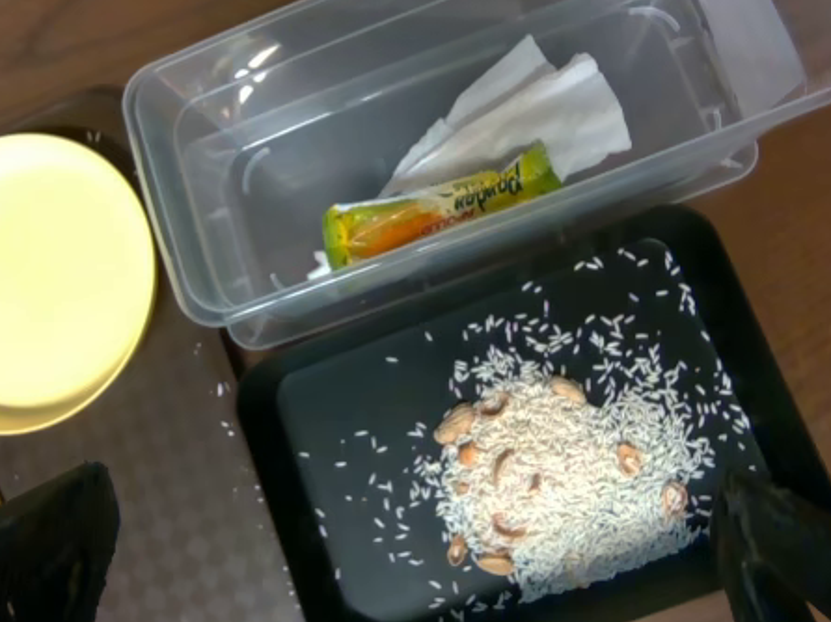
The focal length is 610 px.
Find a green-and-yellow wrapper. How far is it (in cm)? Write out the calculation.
Pixel: (371, 226)
Opposite edges: (324, 240), (550, 165)
Span in the image = sqrt((550 - 324)^2 + (240 - 165)^2) = 238 px
True span ≈ 13.2 cm
Distance = focal length * true span / span in the image = 610 * 13.2 / 238 = 33.8 cm
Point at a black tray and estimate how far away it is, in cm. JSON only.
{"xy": [326, 392], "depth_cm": 35.6}
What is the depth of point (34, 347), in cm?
38.2
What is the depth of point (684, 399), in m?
0.335
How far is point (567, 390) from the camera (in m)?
0.342
